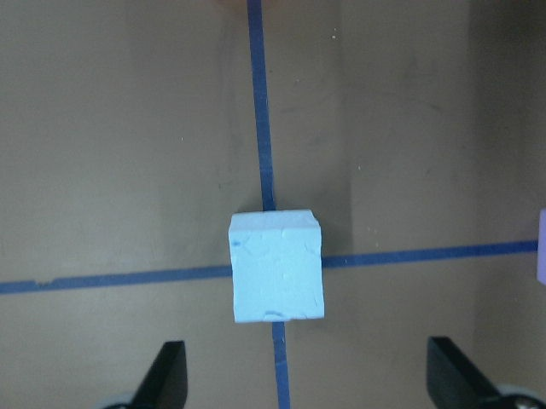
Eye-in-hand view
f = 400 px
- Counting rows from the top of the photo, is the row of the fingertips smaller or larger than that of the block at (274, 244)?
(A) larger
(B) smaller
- (A) larger
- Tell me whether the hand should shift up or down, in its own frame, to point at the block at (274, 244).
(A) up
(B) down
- (A) up
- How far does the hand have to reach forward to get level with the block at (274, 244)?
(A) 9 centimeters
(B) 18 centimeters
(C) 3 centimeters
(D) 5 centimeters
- (A) 9 centimeters
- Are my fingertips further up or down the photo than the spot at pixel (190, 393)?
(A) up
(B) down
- (A) up
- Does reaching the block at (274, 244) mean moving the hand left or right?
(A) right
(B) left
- (B) left
